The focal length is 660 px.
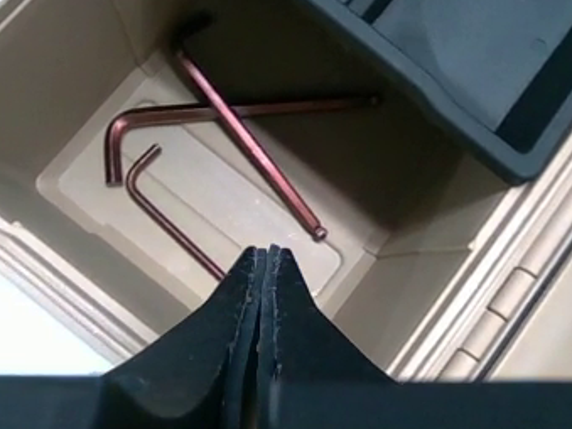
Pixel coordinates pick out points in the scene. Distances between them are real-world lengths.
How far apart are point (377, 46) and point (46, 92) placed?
172 mm

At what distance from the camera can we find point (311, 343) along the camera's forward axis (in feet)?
0.301

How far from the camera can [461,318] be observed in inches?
9.99

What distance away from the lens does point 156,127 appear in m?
0.420

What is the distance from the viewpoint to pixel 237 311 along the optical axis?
0.349 feet

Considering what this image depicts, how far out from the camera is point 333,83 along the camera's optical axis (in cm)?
43.1

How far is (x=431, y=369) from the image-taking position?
0.250 m

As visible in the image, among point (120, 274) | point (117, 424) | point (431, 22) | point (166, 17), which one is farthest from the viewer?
point (166, 17)

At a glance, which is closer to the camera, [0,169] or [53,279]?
[53,279]

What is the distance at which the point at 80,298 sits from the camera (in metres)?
0.246

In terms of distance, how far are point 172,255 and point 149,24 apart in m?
0.139

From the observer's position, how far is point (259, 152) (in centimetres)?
41.4

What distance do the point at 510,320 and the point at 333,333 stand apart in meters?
0.171

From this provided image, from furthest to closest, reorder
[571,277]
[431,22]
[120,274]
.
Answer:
[120,274] → [431,22] → [571,277]

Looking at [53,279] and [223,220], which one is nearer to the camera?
[53,279]

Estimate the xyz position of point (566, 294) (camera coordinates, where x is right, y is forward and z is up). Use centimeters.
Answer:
(10.3, 24.2, -2.9)

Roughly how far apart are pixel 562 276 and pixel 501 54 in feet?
0.407

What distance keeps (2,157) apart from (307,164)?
0.182 m

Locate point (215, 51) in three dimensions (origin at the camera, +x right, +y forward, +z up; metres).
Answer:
(-0.046, 0.425, 0.106)

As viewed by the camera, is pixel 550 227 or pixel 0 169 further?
pixel 0 169

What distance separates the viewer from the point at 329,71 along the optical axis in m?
0.432

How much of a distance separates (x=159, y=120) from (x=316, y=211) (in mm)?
115

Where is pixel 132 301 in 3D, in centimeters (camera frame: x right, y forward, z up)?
(-6.6, 28.9, -3.7)
